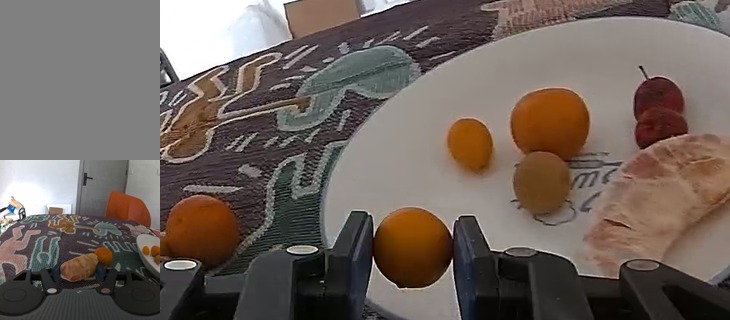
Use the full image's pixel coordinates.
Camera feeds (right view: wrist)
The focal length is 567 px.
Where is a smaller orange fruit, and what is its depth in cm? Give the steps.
Pixel: (470, 144)
Edges: (470, 118), (470, 173)
Size in the image = 173 − 118 = 55 px
Actual size ≈ 2.7 cm
Distance from the camera = focal length × actual size / size in the image = 567 × 2.7 / 55 = 27.8 cm
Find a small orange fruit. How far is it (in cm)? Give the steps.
Pixel: (413, 246)
Edges: (413, 207), (413, 288)
Size in the image = 288 − 207 = 81 px
Actual size ≈ 1.9 cm
Distance from the camera = focal length × actual size / size in the image = 567 × 1.9 / 81 = 13.3 cm
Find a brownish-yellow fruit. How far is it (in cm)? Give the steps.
Pixel: (542, 182)
Edges: (512, 184), (571, 184)
Size in the image = 571 − 512 = 59 px
Actual size ≈ 2.5 cm
Distance from the camera = focal length × actual size / size in the image = 567 × 2.5 / 59 = 24.0 cm
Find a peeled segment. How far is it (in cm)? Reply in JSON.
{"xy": [667, 189], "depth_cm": 19.8}
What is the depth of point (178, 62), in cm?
195.7
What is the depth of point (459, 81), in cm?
31.0
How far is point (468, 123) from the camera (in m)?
0.28
